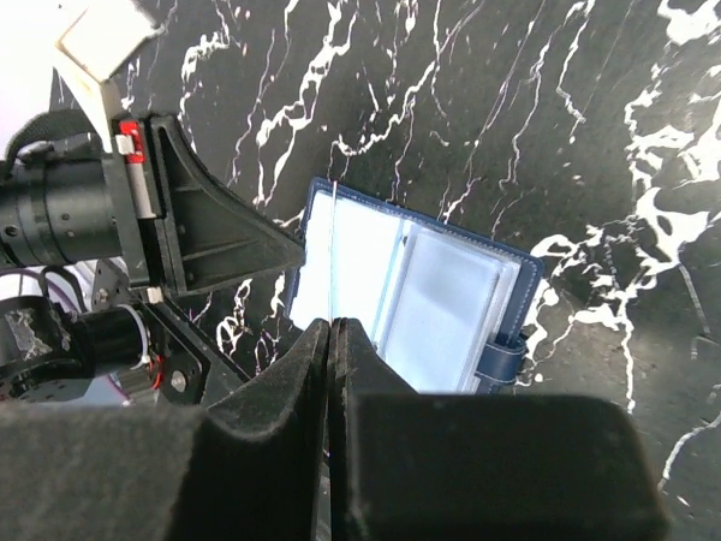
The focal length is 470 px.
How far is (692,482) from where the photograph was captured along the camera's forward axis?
0.21m

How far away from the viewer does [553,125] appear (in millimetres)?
227

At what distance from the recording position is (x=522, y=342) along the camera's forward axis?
248mm

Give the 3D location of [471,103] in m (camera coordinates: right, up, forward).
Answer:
(0.059, 0.088, 0.249)

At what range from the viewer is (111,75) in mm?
227

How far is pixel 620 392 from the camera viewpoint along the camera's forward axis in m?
0.22

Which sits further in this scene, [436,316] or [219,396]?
[219,396]

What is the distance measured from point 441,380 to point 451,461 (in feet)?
0.79

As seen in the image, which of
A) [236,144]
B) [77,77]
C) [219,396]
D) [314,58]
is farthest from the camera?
[219,396]

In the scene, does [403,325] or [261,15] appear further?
[261,15]

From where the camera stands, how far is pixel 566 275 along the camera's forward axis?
0.23 m

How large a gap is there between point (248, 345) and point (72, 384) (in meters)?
0.15

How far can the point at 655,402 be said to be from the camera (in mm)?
215

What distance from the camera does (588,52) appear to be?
214 millimetres

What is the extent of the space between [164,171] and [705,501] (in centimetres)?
30.3

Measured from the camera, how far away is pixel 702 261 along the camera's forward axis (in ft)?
0.65

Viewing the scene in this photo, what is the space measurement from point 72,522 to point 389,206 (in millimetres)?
262

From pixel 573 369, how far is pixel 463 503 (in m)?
0.23

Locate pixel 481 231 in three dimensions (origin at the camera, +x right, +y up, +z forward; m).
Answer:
(0.065, 0.021, 0.254)

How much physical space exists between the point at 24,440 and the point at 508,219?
23.9 cm

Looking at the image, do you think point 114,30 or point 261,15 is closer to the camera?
point 114,30

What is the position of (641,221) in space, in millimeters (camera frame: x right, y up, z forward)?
(125, 22, 210)

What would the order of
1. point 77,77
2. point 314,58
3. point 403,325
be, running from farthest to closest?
1. point 314,58
2. point 403,325
3. point 77,77
